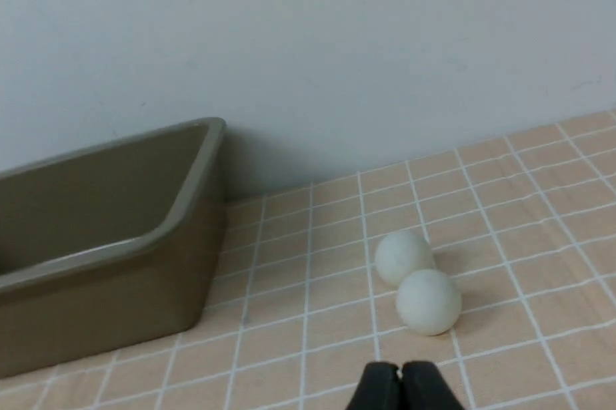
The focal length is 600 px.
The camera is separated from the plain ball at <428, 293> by 35cm.
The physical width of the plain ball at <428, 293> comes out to 4cm.
